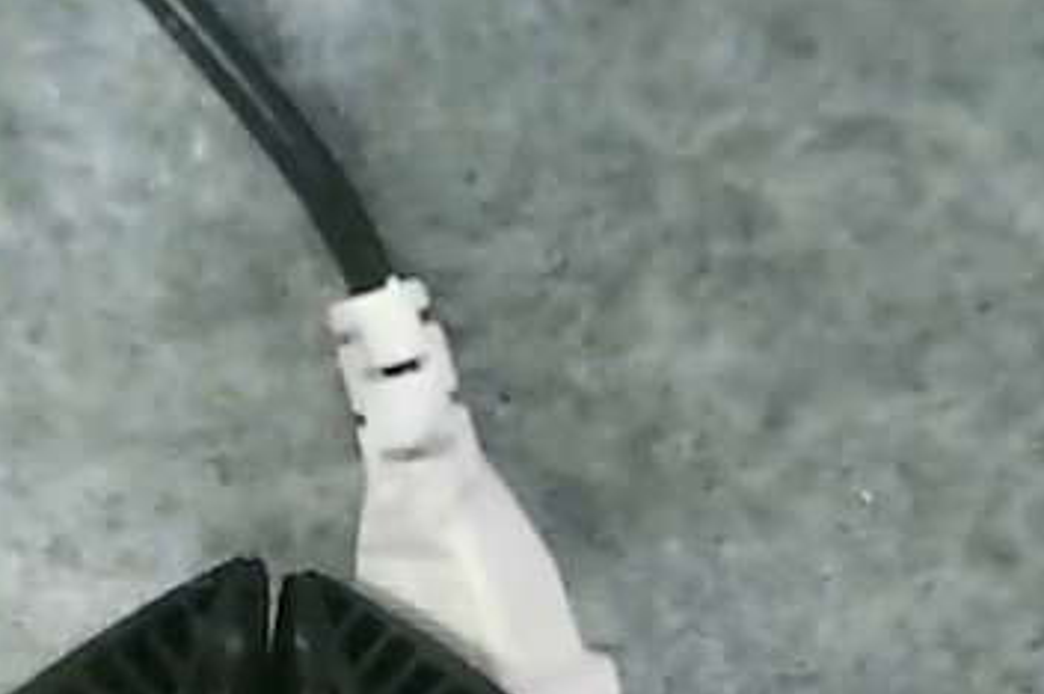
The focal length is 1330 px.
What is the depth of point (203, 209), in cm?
11.5
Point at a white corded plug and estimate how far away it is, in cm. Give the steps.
Pixel: (452, 553)
Endpoints: (358, 565), (509, 489)
Span in the image = √((509 - 358)² + (565 - 489)²) = 169 px
Actual span ≈ 1.5 cm
Depth = focal length · actual span / span in the image = 1330 · 1.5 / 169 = 11.8 cm
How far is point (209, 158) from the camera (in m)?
0.114
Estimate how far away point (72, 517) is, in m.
0.125
